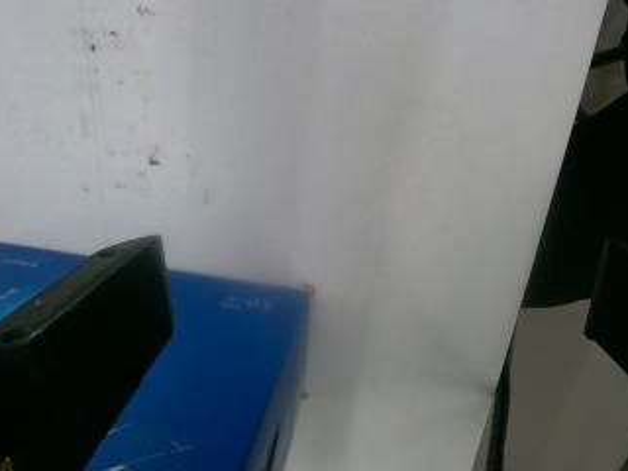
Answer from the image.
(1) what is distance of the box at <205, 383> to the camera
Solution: 21.0 centimeters
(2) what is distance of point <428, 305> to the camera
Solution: 29.4 centimeters
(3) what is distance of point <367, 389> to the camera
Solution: 32.7 centimeters
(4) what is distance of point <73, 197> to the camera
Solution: 30.9 centimeters
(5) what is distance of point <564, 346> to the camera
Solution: 98.2 centimeters
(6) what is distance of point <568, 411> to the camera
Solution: 104.6 centimeters
